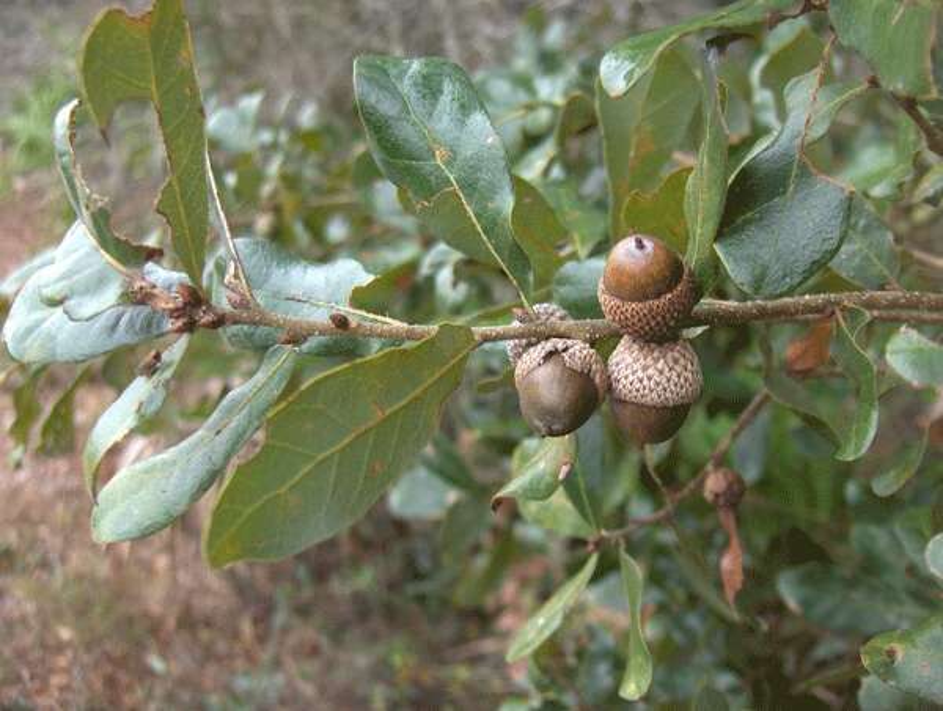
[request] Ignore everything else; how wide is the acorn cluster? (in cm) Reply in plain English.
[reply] The width of the acorn cluster is 2.4cm.
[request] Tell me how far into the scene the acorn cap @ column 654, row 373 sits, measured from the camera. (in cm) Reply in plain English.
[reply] By my estimate, the acorn cap @ column 654, row 373 is 20.8cm from the camera.
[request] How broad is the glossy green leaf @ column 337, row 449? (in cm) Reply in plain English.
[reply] The glossy green leaf @ column 337, row 449 measures 1.7cm across.
